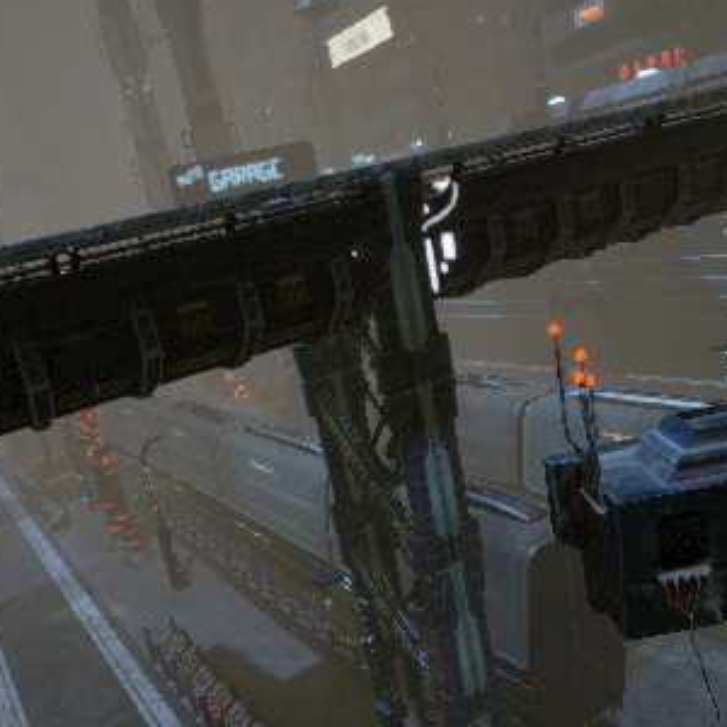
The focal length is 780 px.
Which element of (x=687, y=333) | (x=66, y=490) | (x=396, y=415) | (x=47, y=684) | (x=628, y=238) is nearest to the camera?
(x=396, y=415)

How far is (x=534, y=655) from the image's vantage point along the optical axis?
50.4ft

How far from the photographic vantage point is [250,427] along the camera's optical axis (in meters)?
27.8

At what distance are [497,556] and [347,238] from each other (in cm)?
893

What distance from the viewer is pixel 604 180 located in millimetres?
13526

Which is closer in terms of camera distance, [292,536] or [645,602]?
[645,602]

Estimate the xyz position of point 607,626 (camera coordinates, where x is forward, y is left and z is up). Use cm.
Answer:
(1647, -526, -577)

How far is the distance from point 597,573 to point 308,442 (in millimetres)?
17864

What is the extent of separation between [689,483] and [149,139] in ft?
193

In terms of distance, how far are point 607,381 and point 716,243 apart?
28.1ft

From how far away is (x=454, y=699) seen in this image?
1246 centimetres

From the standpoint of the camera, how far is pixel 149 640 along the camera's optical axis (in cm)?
2202

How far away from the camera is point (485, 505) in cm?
1701

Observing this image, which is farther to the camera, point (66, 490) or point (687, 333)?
point (66, 490)

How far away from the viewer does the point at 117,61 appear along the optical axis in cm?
5813

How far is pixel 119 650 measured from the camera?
23521 mm

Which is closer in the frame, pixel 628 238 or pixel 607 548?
pixel 607 548

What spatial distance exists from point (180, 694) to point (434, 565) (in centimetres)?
1190

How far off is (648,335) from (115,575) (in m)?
29.0

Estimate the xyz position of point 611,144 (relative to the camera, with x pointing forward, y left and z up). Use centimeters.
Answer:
(1248, -362, 309)

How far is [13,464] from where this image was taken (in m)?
52.3

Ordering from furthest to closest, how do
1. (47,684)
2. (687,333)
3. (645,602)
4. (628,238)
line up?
(687,333), (47,684), (628,238), (645,602)

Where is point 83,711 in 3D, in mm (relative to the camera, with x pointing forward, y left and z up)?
(20428, 8050, -9986)
